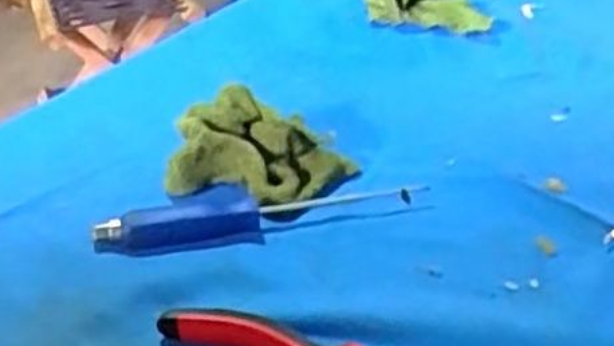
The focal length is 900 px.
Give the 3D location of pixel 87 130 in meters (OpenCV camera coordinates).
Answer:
(-0.145, -0.028, 0.590)

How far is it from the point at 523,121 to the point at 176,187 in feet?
0.784

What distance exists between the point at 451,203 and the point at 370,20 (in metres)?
0.234

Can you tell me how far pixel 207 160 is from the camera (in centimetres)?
53.0

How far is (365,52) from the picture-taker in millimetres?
685

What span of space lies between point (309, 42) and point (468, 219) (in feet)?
0.783

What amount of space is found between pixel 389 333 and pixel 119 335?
13.3 centimetres

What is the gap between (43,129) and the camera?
1.931 feet

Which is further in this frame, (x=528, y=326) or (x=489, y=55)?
(x=489, y=55)

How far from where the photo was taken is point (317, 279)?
0.479m

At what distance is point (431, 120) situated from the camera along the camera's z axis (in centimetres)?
60.5

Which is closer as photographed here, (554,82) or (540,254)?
(540,254)

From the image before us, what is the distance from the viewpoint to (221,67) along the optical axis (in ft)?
2.152

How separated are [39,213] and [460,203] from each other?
246 millimetres

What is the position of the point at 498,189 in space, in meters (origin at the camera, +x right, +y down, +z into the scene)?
(0.115, 0.010, 0.548)

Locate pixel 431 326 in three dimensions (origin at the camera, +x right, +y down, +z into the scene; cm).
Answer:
(6.2, 7.7, 45.9)

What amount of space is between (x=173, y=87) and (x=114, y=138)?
0.068 metres

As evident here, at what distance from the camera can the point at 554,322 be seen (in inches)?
18.26

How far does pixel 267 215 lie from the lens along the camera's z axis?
1.679 feet

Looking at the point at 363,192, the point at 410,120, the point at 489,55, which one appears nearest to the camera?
the point at 363,192

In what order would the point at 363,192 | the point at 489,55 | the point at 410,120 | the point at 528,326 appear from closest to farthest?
the point at 528,326
the point at 363,192
the point at 410,120
the point at 489,55

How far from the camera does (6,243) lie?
0.496 metres
